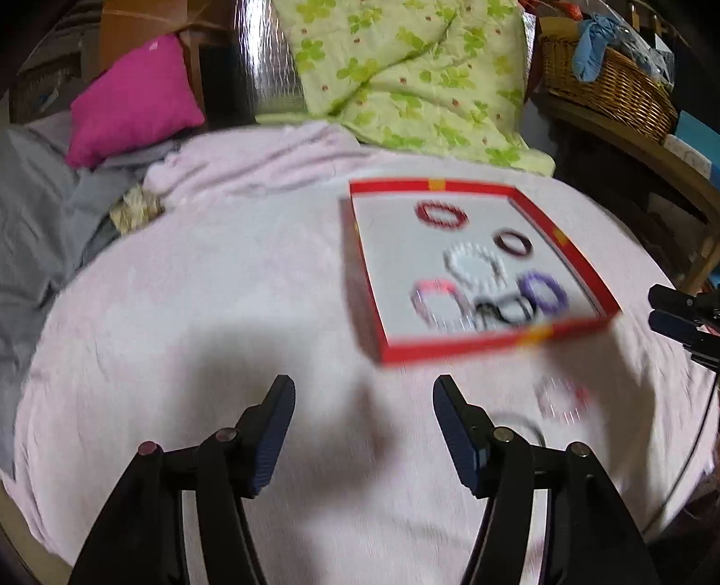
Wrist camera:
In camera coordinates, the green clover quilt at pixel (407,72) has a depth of 636 mm.
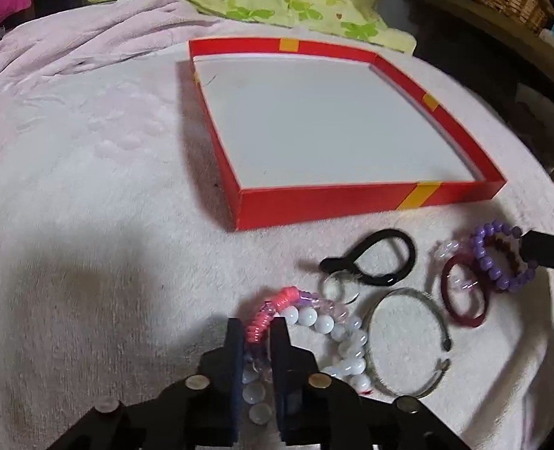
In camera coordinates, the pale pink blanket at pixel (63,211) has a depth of 146 mm.
